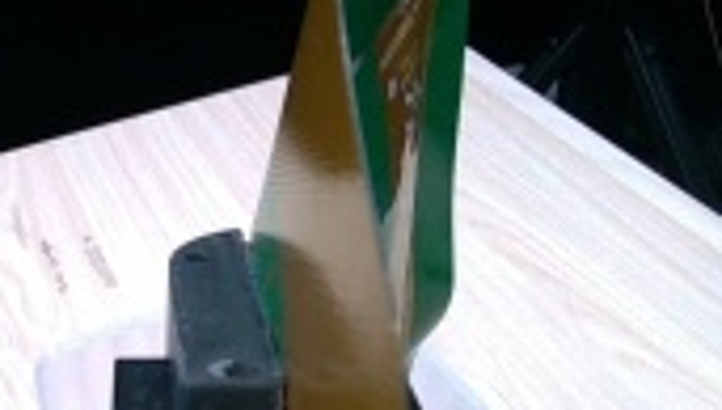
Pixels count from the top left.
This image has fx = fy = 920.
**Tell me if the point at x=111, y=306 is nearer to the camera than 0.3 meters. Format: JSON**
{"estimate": false}

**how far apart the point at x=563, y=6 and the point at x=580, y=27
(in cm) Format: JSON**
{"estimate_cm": 4.2}

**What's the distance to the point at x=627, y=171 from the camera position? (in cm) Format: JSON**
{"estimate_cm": 57.5}

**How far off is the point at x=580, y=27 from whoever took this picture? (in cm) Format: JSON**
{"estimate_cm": 154.9}

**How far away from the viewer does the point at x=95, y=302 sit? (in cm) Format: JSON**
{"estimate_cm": 46.9}

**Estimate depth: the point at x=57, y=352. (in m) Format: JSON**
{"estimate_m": 0.317}

